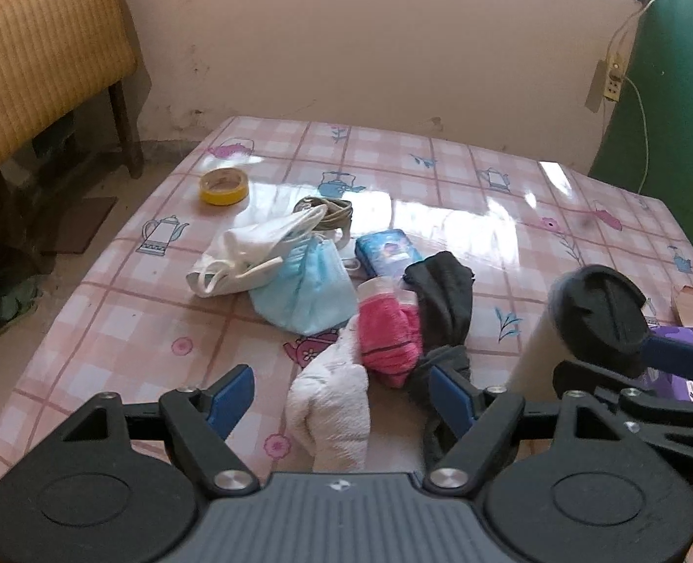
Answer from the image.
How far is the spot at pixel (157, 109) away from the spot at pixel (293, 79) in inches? 20.8
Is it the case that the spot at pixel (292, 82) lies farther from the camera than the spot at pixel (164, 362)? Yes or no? Yes.
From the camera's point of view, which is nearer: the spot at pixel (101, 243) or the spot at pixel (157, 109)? spot at pixel (101, 243)
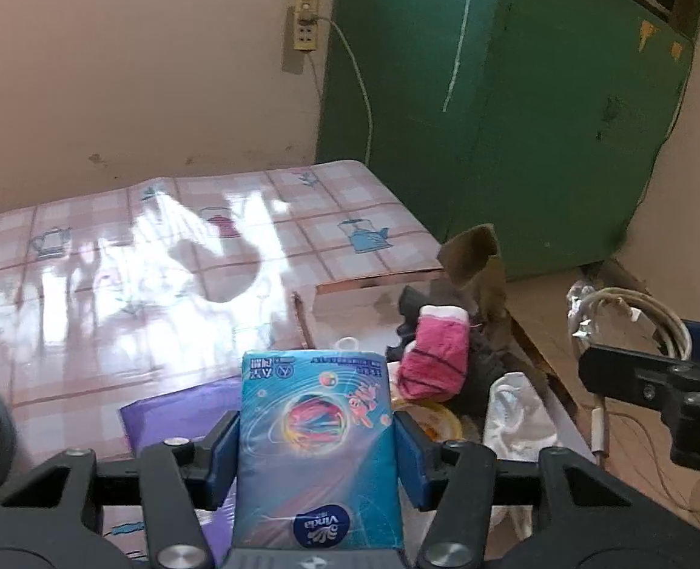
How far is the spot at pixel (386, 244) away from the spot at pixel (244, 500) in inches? 17.4
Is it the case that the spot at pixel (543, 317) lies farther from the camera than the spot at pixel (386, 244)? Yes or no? Yes.
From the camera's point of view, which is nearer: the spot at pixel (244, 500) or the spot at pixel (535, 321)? spot at pixel (244, 500)
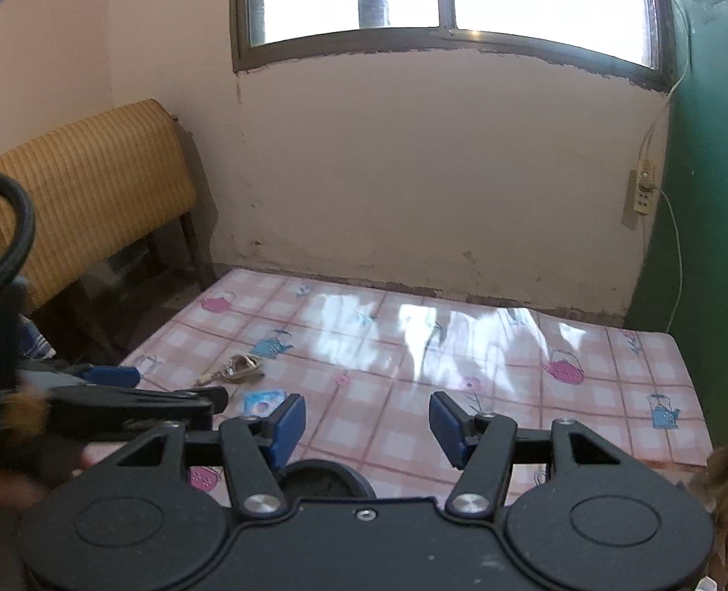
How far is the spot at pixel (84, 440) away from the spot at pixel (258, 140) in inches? 49.2
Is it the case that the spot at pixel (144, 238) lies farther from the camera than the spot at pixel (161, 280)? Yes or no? No.
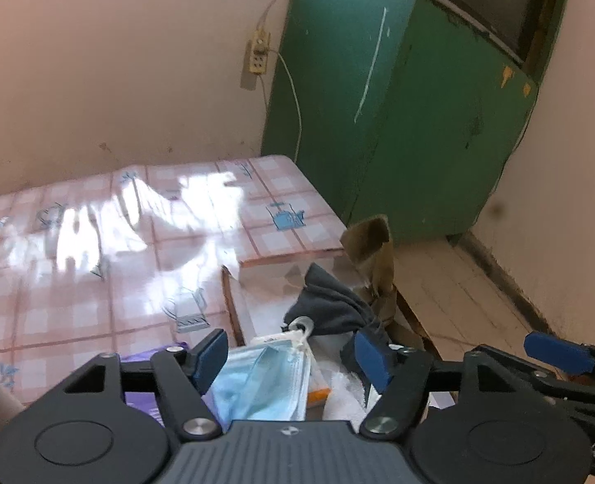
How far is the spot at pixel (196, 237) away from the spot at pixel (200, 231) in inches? 0.5
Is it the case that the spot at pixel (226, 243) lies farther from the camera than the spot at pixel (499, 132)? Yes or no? No.
